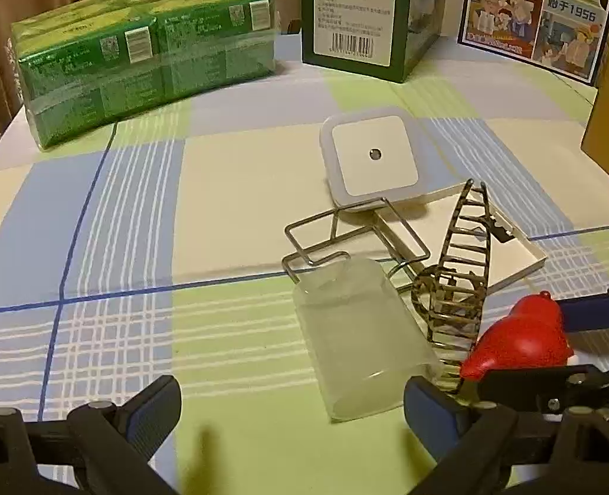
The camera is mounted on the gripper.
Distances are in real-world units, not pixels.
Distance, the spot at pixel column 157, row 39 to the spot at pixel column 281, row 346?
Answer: 31.0 cm
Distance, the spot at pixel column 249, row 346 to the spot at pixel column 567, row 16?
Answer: 62.7 cm
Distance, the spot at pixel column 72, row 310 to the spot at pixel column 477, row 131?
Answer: 37.3 cm
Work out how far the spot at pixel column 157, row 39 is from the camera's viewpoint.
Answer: 36.3 cm
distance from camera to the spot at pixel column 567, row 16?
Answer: 48.9 cm
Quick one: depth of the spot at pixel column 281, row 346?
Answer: 21.9 cm
